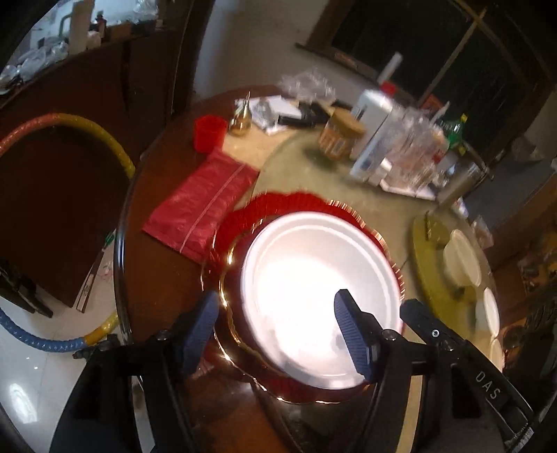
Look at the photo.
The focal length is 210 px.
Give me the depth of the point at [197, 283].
roughly 21.0 centimetres
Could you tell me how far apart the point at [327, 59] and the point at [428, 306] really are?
roughly 152.1 centimetres
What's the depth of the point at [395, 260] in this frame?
roughly 34.2 centimetres
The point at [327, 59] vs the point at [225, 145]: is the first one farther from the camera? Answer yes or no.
yes
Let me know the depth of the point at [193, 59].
roughly 101.9 centimetres
